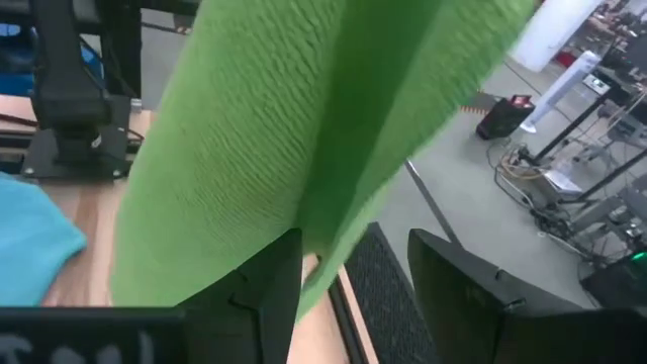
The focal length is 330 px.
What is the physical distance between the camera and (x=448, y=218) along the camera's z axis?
218.8cm

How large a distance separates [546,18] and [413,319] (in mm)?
5318

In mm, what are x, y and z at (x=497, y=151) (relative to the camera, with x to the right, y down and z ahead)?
(1669, -312, 3142)

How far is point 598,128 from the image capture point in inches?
133.19

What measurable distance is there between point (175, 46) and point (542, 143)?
355.4 centimetres

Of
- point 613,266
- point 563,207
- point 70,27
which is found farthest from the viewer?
point 563,207

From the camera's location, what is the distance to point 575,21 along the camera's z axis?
428.8 centimetres

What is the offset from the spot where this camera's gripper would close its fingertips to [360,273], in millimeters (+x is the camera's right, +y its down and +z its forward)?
(88, 233, 805)

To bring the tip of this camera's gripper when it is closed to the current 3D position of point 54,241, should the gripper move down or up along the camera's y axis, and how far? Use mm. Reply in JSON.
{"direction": "down", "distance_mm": 56}

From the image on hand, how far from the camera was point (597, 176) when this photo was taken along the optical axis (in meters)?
3.211

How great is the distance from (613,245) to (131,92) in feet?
10.299

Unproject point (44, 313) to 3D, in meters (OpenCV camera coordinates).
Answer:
(-0.030, 0.014, 0.035)

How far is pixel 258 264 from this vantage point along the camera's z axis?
77 millimetres

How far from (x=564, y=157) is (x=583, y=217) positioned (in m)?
0.988

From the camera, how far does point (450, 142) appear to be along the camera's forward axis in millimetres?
2948

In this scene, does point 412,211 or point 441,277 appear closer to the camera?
point 441,277

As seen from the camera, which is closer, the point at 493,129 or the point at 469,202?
the point at 469,202

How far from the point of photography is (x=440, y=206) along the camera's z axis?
2.244m

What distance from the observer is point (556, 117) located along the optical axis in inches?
156.69

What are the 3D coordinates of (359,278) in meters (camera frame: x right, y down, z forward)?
(0.095, 0.263, 0.903)

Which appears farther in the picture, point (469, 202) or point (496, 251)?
point (469, 202)

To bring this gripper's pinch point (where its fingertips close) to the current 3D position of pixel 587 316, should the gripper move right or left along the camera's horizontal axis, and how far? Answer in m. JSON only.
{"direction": "right", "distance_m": 0.024}

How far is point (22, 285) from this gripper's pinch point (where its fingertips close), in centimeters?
46.6

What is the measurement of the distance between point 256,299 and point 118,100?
696mm

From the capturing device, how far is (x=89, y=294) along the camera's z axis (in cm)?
40.8

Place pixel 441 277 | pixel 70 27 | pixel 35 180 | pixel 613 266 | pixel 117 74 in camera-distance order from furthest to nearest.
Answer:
pixel 613 266
pixel 117 74
pixel 35 180
pixel 70 27
pixel 441 277

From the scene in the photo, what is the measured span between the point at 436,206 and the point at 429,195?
0.102 meters
